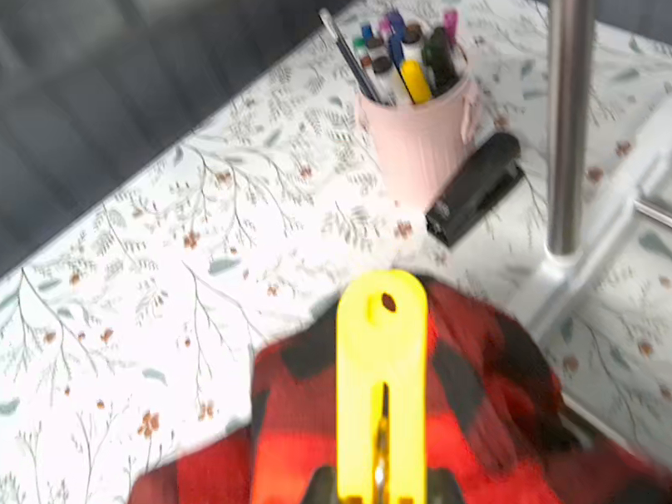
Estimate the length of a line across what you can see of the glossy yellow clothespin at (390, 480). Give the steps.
True span ≈ 1.3 cm
Opposite edges: (337, 480), (426, 481)
Span in pixels = sqrt((426 - 337)^2 + (481 - 480)^2) = 89 px
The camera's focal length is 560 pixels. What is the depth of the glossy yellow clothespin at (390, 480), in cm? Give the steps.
Distance = focal length * true span / span in pixels = 560 * 1.3 / 89 = 8.2 cm
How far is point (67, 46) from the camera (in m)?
0.067
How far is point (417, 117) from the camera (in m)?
0.427
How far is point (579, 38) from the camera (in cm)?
26.3
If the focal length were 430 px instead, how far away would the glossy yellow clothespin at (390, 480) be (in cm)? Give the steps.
Distance = focal length * true span / span in pixels = 430 * 1.3 / 89 = 6.3 cm
